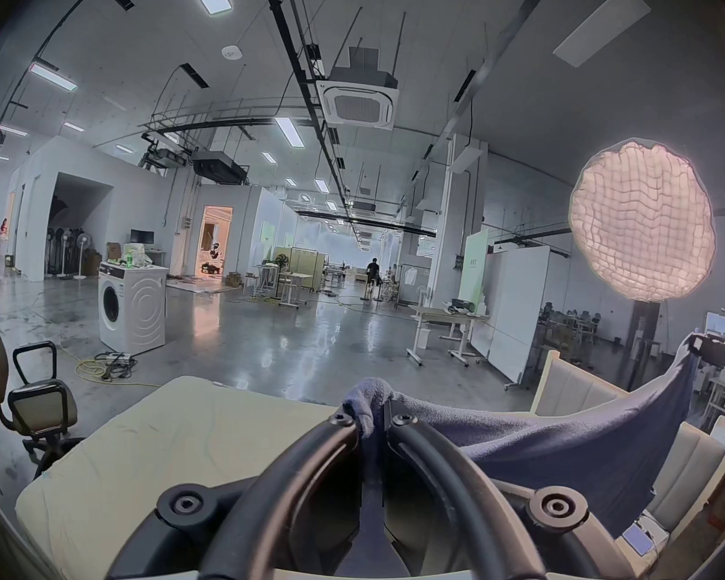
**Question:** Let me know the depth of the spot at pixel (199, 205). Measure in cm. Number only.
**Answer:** 633.9

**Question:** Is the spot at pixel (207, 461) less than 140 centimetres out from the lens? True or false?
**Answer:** True

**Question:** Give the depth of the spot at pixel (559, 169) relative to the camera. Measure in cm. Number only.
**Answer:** 520.3

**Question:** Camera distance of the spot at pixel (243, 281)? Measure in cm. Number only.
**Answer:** 636.0

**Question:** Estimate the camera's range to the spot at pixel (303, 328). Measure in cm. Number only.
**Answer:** 418.8

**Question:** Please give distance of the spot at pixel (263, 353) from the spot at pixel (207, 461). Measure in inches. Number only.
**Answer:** 93.2

